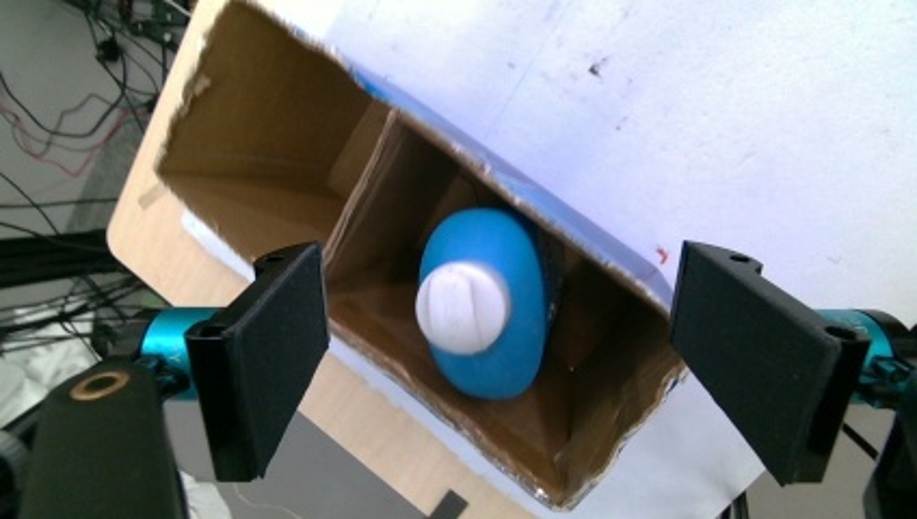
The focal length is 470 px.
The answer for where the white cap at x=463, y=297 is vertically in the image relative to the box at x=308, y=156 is down.
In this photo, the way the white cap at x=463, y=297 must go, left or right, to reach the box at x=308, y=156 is left.
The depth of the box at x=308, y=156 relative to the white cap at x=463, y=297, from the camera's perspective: farther.
